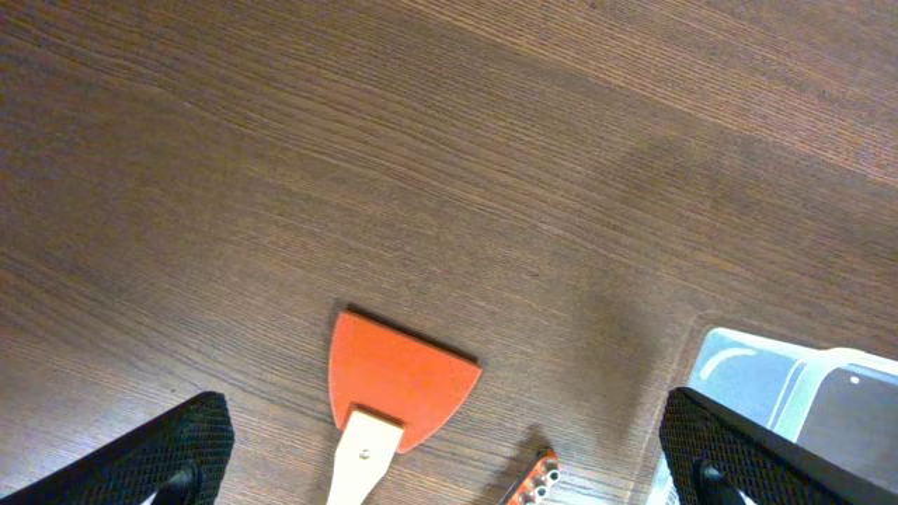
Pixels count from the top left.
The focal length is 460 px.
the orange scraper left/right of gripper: left
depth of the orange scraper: 292 millimetres
